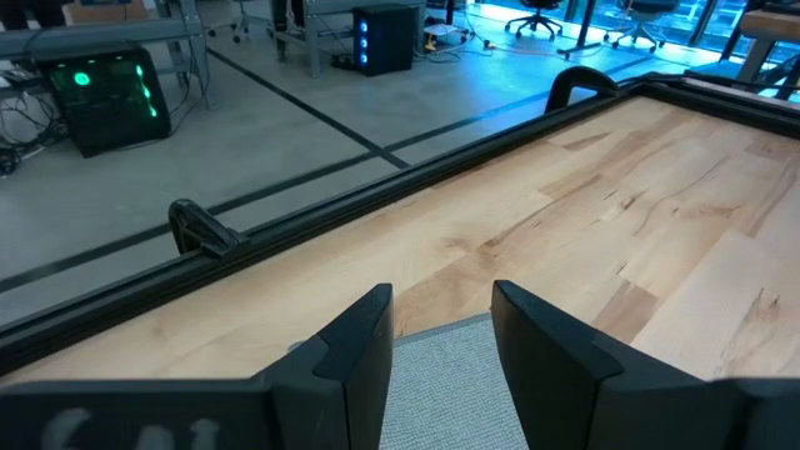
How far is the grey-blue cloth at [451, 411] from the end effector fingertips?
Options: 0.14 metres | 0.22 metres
0.14 metres
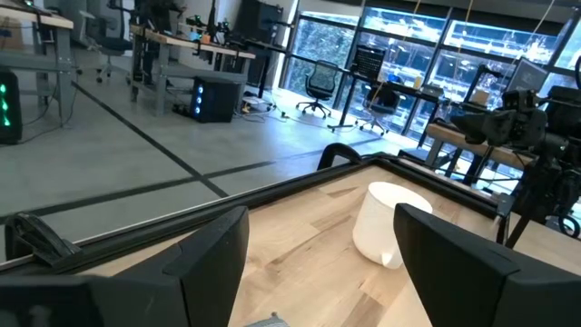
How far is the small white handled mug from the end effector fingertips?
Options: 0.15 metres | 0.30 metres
0.30 metres
